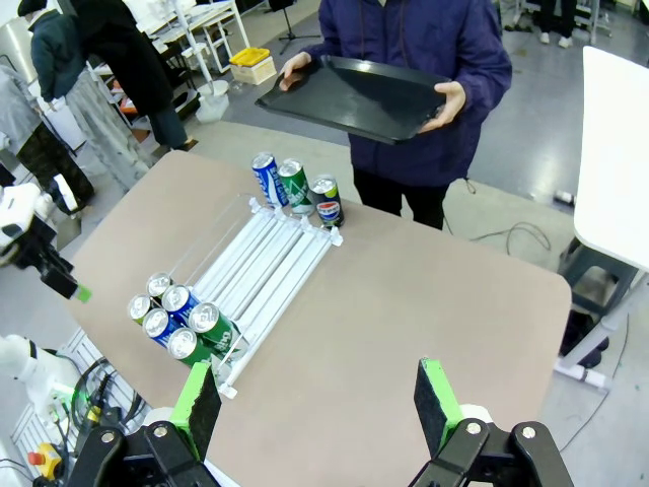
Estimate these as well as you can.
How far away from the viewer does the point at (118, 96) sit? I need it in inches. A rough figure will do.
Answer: Approx. 116 inches.
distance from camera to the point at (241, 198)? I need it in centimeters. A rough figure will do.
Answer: Approx. 89 centimeters.
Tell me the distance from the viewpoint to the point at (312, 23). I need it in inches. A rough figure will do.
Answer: Approx. 147 inches.
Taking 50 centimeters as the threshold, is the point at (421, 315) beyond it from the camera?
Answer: Yep.
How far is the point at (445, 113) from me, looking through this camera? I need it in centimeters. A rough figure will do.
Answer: Approx. 59 centimeters.
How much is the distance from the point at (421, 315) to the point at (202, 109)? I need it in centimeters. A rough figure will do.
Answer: Approx. 273 centimeters.
